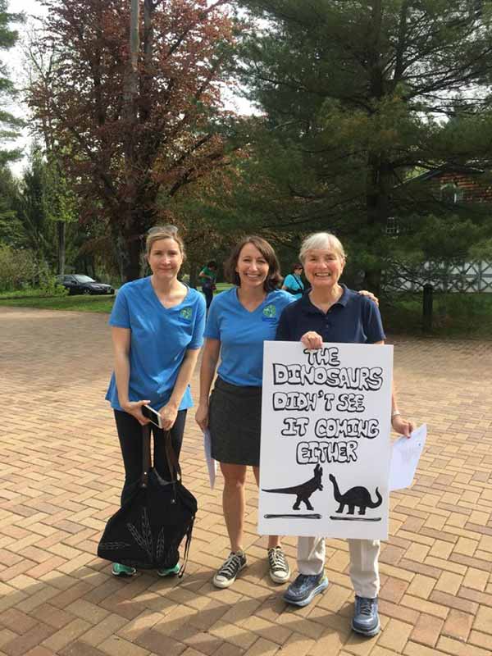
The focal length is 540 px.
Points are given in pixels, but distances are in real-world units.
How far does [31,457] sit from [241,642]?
2.98m

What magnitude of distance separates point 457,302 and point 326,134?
16.9 feet

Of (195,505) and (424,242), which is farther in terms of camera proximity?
(424,242)

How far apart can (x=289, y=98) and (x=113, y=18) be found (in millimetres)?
5488

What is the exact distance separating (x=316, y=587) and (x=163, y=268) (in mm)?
1812

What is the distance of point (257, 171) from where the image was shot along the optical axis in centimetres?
1183

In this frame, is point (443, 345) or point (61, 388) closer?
point (61, 388)

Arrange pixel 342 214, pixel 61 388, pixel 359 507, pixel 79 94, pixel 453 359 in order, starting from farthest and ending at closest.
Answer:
pixel 79 94
pixel 342 214
pixel 453 359
pixel 61 388
pixel 359 507

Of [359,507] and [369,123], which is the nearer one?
[359,507]

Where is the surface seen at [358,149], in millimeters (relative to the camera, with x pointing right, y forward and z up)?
(2372, 11375, 3751)

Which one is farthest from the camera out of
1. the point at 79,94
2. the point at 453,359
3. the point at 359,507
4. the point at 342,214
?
the point at 79,94

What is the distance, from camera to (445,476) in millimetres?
4375

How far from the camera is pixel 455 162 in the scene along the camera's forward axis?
11.9 metres

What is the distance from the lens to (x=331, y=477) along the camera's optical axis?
8.33 feet

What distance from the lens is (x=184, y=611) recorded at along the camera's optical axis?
2650 millimetres

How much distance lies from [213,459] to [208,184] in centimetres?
1378

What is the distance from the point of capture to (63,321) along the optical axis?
16344mm

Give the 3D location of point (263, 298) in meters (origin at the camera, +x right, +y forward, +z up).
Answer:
(0.09, 2.73, 0.15)

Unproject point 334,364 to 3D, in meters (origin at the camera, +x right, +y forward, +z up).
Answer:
(0.41, 2.46, -0.17)

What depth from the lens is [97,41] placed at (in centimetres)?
1435

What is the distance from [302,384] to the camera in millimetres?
2512

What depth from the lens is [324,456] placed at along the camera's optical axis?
2.54 m

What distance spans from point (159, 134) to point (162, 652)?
14326mm
